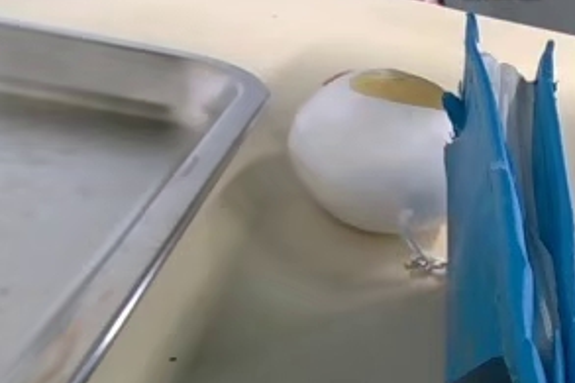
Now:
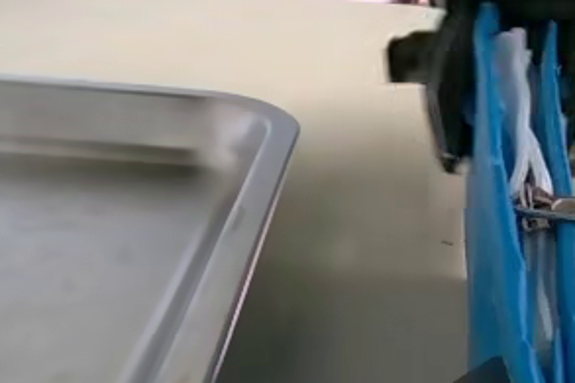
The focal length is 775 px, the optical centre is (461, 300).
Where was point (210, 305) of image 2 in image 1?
[147, 234]
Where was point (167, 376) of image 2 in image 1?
[94, 287]
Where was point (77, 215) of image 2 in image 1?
[48, 152]
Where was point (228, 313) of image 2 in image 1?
[162, 242]
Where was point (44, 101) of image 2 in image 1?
[31, 45]
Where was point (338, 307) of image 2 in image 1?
[276, 258]
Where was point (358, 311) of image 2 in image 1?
[293, 263]
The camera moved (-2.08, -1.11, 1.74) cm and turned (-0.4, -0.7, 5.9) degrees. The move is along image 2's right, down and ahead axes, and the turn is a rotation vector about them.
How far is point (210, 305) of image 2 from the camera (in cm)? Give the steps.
Match in image 1: (147, 234)
Lens distortion: small
Without the rotation = (147, 234) rotated by (0.4, 0.7, -5.9) degrees = (152, 261)
Shift in x = 152 − 210 = -58 px
Pixels from centre = 152 − 461 = -309 px
Depth = (focal length × move right − pixels from centre × move ahead) / shift = (775 × (-2.08) − (-309) × 1.74) / (-58) = (-1612 − (-537.66)) / (-58) = -1074.34 / (-58) = 18.5 cm
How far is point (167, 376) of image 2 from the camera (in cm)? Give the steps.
Match in image 1: (94, 287)
Lens distortion: small
Without the rotation = (94, 287) rotated by (0.4, 0.7, -5.9) degrees = (106, 319)
Shift in x = 106 − 167 = -61 px
Pixels from centre = 106 − 461 = -355 px
Depth = (focal length × move right − pixels from centre × move ahead) / shift = (775 × (-2.08) − (-355) × 1.74) / (-61) = (-1612 − (-617.7)) / (-61) = -994.3 / (-61) = 16.3 cm
